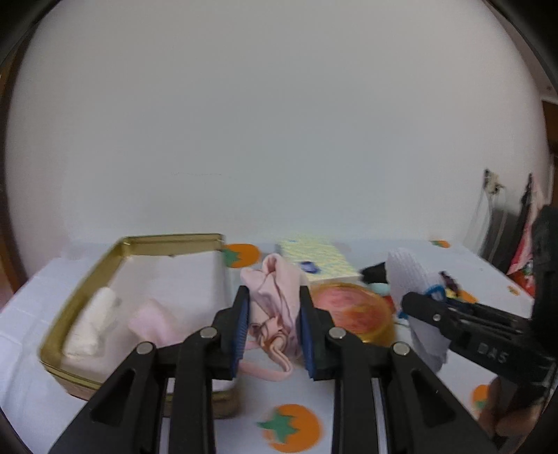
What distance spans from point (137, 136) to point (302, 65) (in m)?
0.339

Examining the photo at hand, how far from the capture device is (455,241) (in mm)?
545

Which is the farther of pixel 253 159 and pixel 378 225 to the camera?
pixel 378 225

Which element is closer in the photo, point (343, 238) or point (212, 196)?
point (212, 196)

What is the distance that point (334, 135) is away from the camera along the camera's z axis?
0.370 m

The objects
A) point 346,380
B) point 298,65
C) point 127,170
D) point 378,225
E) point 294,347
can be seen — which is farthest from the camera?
point 378,225

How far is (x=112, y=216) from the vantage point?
360 mm

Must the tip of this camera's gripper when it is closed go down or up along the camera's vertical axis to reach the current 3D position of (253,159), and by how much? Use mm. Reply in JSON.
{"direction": "up", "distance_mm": 183}

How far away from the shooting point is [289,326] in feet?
0.315

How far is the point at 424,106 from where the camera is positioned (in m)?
0.347

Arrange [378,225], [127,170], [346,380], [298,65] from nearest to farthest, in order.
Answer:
[346,380] → [298,65] → [127,170] → [378,225]

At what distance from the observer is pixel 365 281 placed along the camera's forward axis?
32.7 cm

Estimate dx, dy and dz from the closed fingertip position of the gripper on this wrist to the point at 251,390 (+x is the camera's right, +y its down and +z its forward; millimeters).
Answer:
(-19, 96, 20)

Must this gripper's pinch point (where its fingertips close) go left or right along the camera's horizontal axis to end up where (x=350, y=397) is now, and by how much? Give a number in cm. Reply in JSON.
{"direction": "right", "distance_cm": 2.2}

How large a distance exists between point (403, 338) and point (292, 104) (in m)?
0.412

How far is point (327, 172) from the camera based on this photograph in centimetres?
40.3

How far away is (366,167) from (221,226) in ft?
1.082

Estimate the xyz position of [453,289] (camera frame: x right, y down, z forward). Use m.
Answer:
(0.304, 0.083, 0.259)

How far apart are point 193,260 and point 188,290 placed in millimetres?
79

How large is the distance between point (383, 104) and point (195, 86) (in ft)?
1.247

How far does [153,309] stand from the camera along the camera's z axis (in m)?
0.195

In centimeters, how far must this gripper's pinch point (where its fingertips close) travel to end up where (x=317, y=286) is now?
10.6

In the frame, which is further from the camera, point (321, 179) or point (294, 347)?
point (321, 179)

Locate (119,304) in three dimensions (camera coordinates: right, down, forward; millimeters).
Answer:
(-192, 79, 205)

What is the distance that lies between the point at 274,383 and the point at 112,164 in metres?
0.459

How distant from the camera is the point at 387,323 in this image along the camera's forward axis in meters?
0.170

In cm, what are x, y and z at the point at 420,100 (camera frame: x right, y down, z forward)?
(35.2, -33.7, 33.9)
